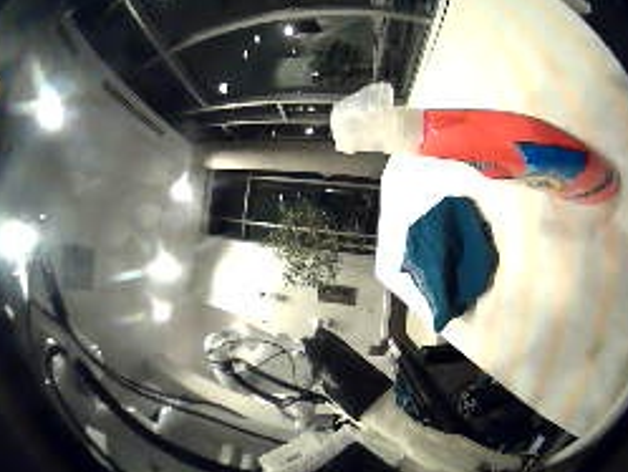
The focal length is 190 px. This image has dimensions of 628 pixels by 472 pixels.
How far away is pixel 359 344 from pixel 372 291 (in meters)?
1.099

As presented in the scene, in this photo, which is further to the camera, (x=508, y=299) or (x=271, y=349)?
(x=271, y=349)

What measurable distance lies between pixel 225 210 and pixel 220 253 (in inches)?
37.39

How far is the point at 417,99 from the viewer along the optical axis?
0.645 m

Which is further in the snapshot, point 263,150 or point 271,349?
point 263,150

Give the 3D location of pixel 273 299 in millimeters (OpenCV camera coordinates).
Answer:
(-804, 1244, 3784)

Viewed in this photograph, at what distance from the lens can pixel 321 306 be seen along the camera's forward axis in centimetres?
364.5

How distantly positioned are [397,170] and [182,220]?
12.798 ft

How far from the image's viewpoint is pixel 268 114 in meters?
2.657

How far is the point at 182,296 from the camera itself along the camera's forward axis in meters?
3.605

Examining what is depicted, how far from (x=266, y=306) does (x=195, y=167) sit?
121.03 inches

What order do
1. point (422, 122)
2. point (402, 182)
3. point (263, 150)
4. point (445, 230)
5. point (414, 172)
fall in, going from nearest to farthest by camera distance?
point (422, 122) → point (445, 230) → point (414, 172) → point (402, 182) → point (263, 150)

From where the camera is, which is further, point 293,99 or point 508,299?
point 293,99

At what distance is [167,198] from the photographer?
2.967 meters

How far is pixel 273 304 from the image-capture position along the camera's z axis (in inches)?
148.81

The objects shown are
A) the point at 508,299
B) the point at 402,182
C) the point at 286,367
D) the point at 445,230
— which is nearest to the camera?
the point at 508,299

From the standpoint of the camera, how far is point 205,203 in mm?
3988

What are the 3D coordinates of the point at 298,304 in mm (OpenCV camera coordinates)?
(-309, 1316, 3712)

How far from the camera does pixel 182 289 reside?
11.830ft

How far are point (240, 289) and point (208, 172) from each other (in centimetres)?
254.1

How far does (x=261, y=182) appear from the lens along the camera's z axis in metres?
4.234

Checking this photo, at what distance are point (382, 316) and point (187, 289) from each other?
12.994 feet

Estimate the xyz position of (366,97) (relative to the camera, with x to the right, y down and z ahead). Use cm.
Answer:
(2.6, -7.3, 8.3)
